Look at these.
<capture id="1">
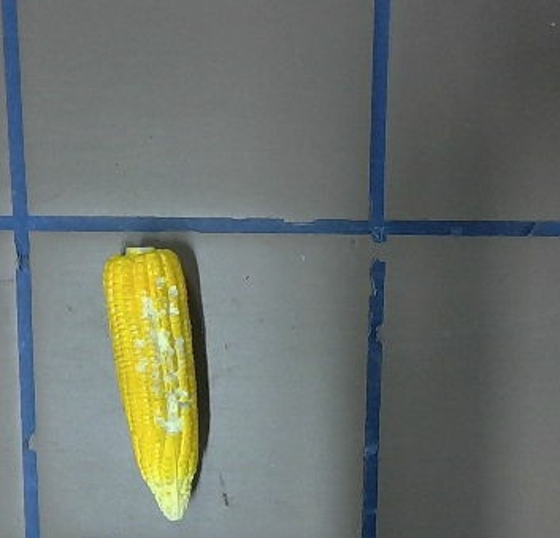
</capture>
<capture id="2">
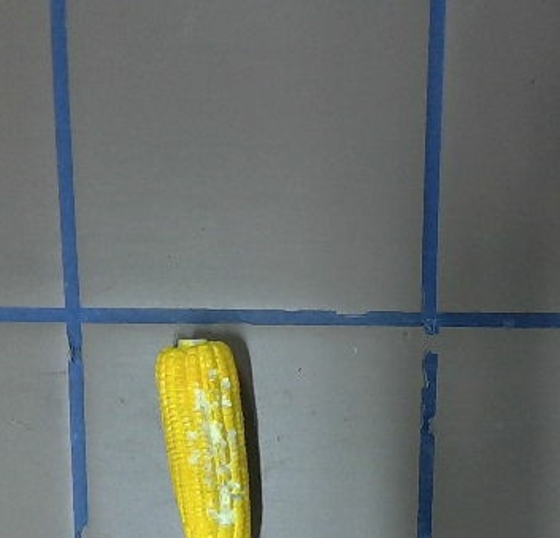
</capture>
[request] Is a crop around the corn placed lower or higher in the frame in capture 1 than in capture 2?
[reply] higher
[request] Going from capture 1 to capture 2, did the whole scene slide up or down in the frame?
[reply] down
